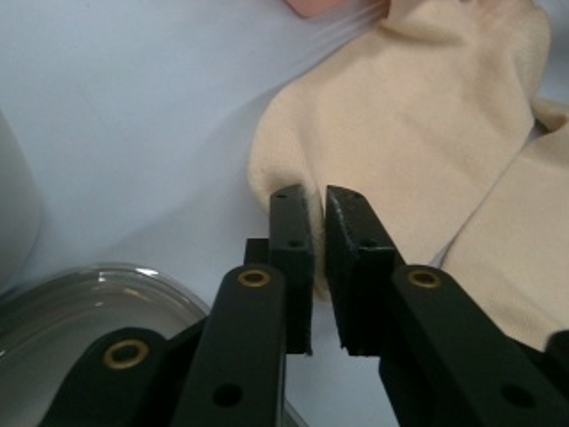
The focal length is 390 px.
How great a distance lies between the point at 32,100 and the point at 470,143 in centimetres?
15.6

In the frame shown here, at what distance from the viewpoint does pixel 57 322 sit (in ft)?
0.32

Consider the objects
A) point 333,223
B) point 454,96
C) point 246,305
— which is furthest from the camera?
point 454,96

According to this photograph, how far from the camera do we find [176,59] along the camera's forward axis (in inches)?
5.56

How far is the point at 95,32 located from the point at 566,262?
19.4 cm

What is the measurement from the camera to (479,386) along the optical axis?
50mm

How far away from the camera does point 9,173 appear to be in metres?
0.08

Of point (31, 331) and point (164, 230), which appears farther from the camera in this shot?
point (164, 230)

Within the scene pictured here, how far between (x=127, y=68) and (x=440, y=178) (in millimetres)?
118

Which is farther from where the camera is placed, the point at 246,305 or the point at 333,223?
the point at 333,223

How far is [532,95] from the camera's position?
176mm

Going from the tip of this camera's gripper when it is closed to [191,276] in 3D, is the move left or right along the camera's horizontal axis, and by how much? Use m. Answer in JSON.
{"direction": "left", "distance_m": 0.035}

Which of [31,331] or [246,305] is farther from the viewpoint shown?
[31,331]

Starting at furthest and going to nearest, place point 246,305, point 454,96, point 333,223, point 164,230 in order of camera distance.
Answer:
1. point 454,96
2. point 164,230
3. point 333,223
4. point 246,305

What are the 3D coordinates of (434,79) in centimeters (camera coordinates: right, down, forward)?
(6.4, -5.7, 16.5)

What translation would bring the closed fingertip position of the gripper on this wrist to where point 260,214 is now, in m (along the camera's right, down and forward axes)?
(-0.015, -0.002, 0.015)

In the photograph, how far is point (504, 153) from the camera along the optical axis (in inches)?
6.12

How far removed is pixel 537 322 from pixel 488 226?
0.117ft

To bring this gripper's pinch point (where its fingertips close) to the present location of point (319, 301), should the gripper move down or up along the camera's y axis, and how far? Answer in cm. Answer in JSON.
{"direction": "down", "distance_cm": 2.2}

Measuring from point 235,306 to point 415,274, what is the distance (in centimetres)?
3.4

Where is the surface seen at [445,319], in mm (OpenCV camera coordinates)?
(25, 17, 61)

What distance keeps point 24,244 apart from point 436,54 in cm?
17.0

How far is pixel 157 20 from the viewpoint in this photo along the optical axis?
0.477ft

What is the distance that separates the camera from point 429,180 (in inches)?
5.48

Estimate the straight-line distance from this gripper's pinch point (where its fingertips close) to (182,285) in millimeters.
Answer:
42

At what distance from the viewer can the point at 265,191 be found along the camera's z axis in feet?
0.35

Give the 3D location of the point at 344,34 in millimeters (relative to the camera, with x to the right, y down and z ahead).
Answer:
(26, -78, 169)
